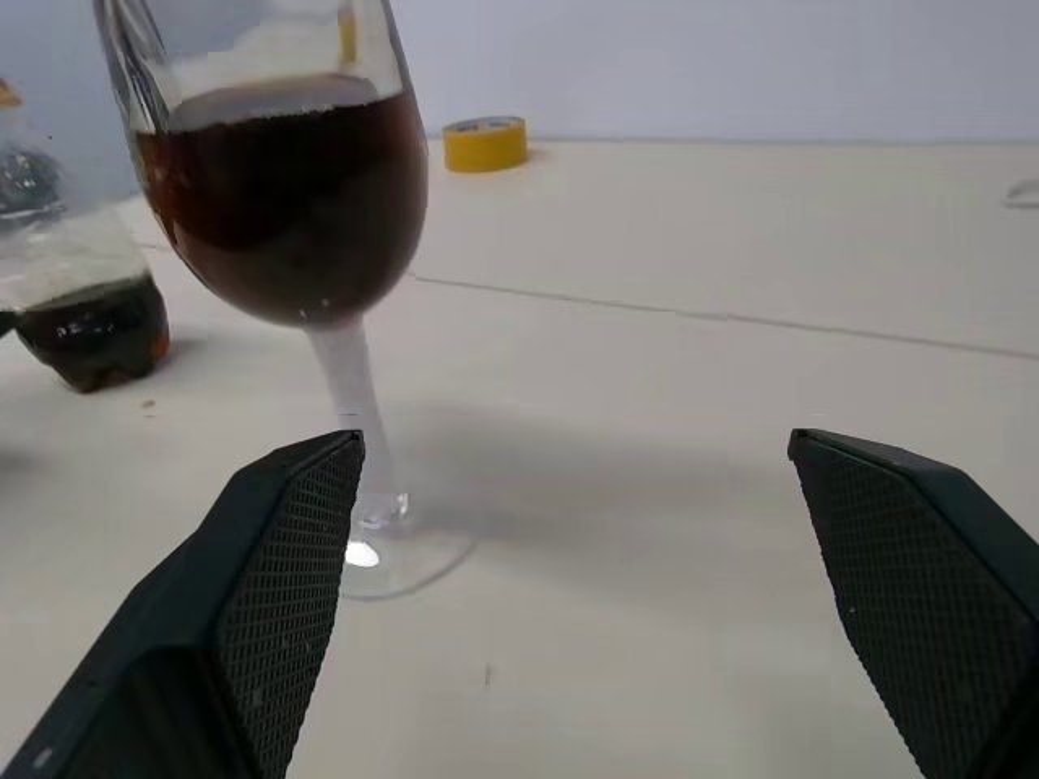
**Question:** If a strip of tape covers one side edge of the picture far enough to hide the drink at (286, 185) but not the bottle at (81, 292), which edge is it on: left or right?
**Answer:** right

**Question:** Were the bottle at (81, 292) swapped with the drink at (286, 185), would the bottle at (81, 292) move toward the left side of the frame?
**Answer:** no

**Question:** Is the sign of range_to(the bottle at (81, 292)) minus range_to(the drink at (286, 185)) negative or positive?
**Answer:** positive

